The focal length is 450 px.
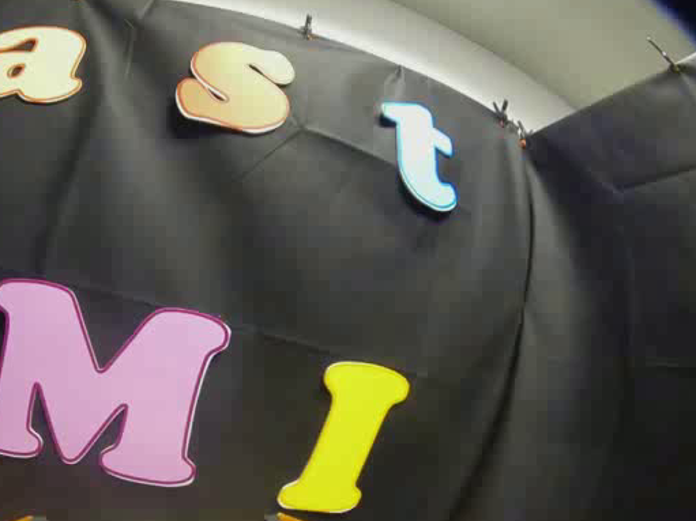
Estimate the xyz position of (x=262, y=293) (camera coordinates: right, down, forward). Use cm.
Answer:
(-12.6, 5.5, 63.2)

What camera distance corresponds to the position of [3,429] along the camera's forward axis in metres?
0.416

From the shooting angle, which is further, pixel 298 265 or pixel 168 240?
pixel 298 265

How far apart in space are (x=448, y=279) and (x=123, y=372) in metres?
0.585

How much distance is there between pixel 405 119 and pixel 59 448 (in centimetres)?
91.8

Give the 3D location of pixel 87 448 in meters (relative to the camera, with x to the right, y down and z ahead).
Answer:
(-0.345, 0.296, 0.471)

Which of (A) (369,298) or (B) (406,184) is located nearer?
(A) (369,298)

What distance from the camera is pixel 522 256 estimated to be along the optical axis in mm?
927

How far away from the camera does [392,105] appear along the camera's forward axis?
86.8 centimetres

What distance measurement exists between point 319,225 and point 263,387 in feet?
0.975

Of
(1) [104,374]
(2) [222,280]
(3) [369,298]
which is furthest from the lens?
(3) [369,298]

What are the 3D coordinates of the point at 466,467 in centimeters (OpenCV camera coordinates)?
(27.4, 42.2, 76.1)

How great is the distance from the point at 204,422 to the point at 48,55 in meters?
0.756

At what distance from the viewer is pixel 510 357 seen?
0.848 meters

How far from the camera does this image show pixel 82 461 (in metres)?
0.466

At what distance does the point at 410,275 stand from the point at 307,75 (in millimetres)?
460

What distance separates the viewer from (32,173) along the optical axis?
1.662 ft

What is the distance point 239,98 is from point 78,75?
27.6cm

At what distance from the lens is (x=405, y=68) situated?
3.061ft

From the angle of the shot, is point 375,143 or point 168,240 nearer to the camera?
point 168,240

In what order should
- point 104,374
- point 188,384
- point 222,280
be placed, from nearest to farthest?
point 104,374, point 188,384, point 222,280

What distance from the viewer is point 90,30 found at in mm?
611

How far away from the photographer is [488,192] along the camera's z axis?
0.922 metres
